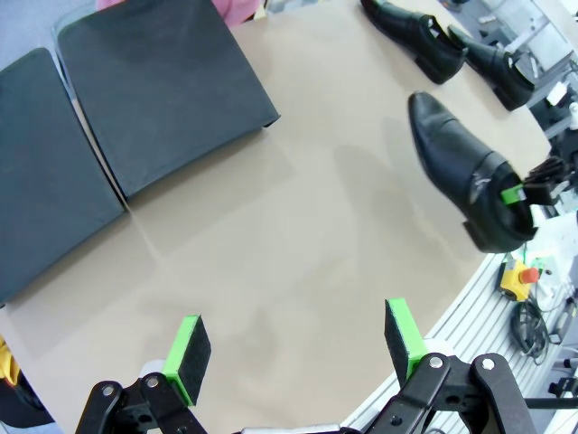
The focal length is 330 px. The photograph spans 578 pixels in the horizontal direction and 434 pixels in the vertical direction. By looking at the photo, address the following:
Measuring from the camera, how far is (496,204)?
14.97 inches

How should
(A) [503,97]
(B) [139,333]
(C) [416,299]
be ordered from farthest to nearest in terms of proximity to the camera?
(A) [503,97]
(C) [416,299]
(B) [139,333]

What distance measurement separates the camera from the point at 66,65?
29.6 centimetres

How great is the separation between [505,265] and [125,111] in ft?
2.777

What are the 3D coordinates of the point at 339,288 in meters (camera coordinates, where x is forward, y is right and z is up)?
(0.429, 0.065, -0.089)

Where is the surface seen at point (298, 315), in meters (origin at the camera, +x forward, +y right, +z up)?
(0.405, 0.010, -0.118)

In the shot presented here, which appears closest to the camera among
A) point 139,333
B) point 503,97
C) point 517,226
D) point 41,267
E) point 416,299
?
point 41,267

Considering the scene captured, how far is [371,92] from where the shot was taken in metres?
0.539

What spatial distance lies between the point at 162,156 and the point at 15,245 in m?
0.201

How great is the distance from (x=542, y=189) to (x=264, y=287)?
377 millimetres

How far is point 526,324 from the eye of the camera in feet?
2.143

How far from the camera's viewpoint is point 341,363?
40.3 centimetres

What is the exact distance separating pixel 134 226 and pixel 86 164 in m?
0.104

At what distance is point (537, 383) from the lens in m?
0.646

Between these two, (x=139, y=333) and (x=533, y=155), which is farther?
(x=533, y=155)

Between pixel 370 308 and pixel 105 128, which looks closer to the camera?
pixel 105 128

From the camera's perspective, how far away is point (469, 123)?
600 millimetres

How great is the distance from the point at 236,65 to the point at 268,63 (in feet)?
0.440

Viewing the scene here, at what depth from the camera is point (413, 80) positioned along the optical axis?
1.917 feet

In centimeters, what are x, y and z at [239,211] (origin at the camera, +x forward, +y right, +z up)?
(42.1, -6.5, 1.4)

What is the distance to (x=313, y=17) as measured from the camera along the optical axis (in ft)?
1.838

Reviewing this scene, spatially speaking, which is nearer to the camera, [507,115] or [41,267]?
[41,267]

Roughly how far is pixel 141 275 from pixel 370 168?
1.188 feet
